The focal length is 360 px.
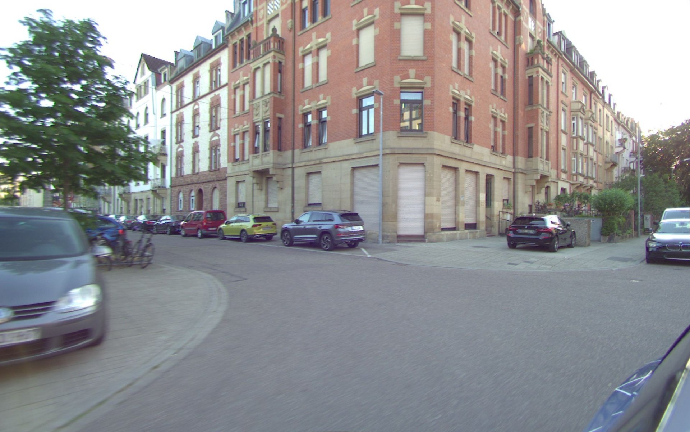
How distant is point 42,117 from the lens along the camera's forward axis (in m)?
9.30

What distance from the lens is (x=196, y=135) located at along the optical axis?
3274 cm

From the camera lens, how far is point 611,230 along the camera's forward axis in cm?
1851

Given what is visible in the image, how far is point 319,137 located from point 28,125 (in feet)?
47.2

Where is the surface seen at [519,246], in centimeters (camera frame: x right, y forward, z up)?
(753, 1497, -141)

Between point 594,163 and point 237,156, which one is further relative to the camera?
point 594,163

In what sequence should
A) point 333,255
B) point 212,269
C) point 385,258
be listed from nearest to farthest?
point 212,269 < point 385,258 < point 333,255

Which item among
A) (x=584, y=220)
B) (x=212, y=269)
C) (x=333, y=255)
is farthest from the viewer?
(x=584, y=220)

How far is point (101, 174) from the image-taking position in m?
10.5

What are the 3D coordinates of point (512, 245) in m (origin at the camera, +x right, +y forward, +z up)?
(7.08, 14.68, -1.33)

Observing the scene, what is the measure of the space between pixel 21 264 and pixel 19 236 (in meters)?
2.47

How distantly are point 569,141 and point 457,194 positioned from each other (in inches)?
842

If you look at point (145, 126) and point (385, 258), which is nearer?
point (385, 258)

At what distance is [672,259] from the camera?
39.2 ft

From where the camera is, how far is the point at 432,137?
17507 mm

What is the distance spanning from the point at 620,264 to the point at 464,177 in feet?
30.5

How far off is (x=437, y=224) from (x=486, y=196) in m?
5.70

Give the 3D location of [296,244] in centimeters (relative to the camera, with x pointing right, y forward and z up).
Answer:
(-216, 1747, -152)

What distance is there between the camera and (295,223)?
16.5 meters

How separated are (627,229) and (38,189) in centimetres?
2841

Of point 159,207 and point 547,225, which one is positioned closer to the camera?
point 547,225

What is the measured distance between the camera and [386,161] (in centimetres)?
1762

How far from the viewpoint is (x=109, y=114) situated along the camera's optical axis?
10.4m
